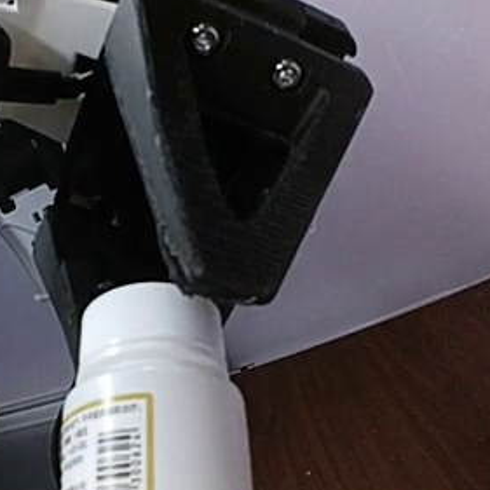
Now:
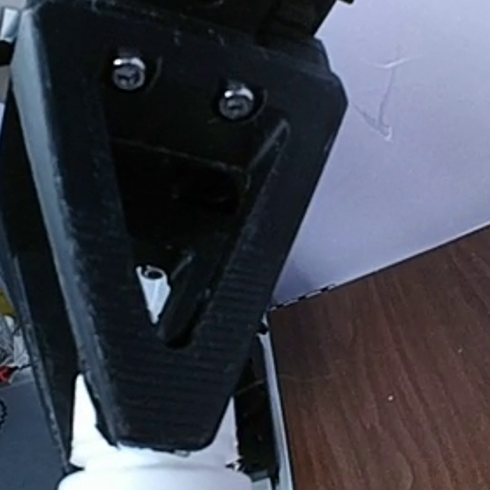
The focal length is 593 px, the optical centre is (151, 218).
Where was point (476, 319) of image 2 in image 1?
[388, 403]
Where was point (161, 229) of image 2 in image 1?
moved
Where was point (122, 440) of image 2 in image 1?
moved
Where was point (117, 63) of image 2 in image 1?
moved
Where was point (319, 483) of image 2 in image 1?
out of view
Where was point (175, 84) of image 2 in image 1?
moved
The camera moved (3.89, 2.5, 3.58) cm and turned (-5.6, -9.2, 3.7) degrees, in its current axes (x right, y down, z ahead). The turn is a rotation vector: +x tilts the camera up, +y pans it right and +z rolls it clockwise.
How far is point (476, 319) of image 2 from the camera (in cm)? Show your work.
In image 1: (388, 403)
Lens distortion: too large to triangulate
Depth by eye: about 51.8 cm
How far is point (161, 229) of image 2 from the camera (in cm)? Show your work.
In image 1: it moved, so can't triangulate
Depth by eye: about 12.3 cm
